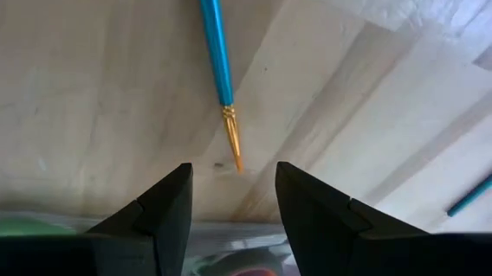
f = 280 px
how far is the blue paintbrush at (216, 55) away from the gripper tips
~49 millimetres.
